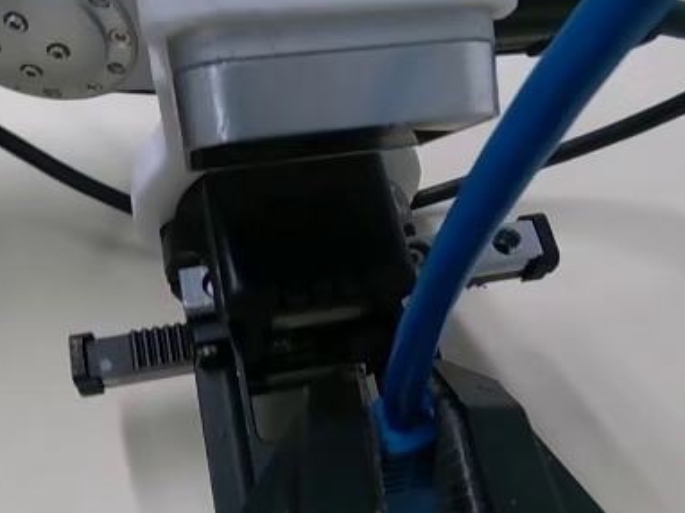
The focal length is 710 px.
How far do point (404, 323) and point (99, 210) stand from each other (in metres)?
0.169

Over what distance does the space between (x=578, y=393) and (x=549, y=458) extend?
113 mm

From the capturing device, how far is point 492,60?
0.094m

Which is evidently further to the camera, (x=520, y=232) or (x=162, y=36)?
(x=520, y=232)

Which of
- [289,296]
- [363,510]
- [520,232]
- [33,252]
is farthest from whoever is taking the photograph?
[33,252]

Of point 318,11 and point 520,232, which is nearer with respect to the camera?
point 318,11

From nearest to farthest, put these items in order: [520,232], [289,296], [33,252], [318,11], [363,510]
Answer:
1. [363,510]
2. [318,11]
3. [289,296]
4. [520,232]
5. [33,252]

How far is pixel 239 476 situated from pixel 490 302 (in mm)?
101

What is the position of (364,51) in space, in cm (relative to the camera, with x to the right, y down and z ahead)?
(0.3, -2.5, 8.9)

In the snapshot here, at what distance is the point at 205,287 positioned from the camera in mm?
128

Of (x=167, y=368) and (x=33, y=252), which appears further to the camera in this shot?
(x=33, y=252)

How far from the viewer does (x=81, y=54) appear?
16.7cm

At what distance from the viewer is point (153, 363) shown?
14.2cm

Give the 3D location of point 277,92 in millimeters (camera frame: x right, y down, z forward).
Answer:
(-8, -20, 88)

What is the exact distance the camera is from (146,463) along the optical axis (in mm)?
164

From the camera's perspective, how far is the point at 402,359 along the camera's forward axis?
0.078 metres

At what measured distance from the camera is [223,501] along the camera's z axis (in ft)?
0.384

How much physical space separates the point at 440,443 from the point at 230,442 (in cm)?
5.3

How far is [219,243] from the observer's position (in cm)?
11.9

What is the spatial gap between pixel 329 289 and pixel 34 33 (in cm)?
9.6

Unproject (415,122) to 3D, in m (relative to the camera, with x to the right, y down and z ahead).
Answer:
(0.009, -0.017, 0.093)

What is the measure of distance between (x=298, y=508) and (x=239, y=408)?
5.8 centimetres

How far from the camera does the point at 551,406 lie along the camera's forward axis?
175mm
